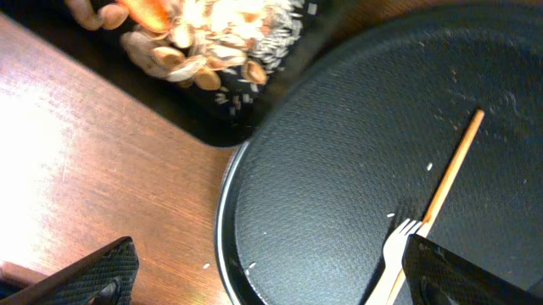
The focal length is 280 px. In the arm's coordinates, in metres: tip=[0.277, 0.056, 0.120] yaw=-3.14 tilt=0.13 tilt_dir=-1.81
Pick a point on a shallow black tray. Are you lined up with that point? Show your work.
Shallow black tray: at (222, 126)
Going straight down, the gripper lands at: (266, 144)
Error right in the picture ≈ -0.032 m
Error up in the picture ≈ 0.016 m
Picture right, in the arm's axes = (cos(yaw), sin(yaw)) = (cos(-3.14), sin(-3.14)) = (-1.000, -0.002)
Picture up, in the arm's axes = (-sin(yaw), cos(yaw)) = (0.002, -1.000)
Move = error right × picture right + error up × picture up = -0.032 × (-1.000, -0.002) + 0.016 × (0.002, -1.000) = (0.032, -0.016) m
New position = tip + move = (0.277, 0.056) + (0.032, -0.016) = (0.309, 0.040) m
Distance to move = √(0.032² + (-0.016)²) = 0.036 m
Lined up (within 0.02 m)? 0.036 ≥ 0.02, so no
